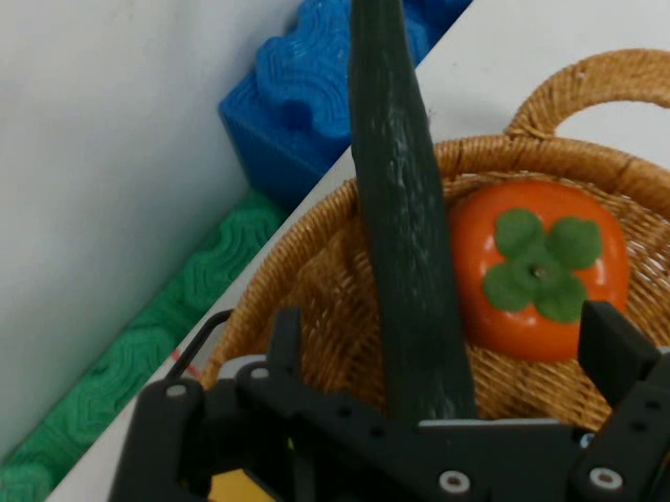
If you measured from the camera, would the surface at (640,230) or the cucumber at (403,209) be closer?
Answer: The cucumber at (403,209) is closer to the camera.
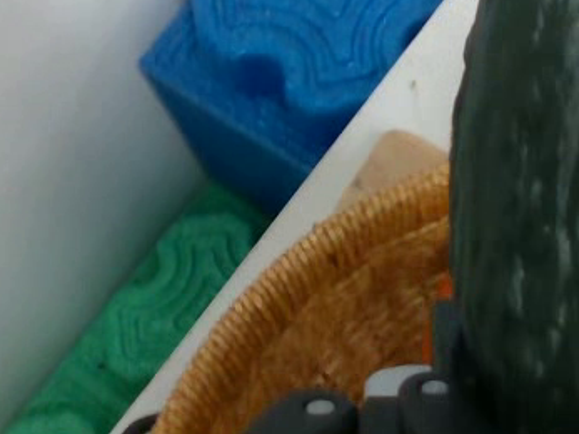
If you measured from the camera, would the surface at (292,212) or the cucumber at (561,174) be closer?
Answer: The cucumber at (561,174) is closer to the camera.
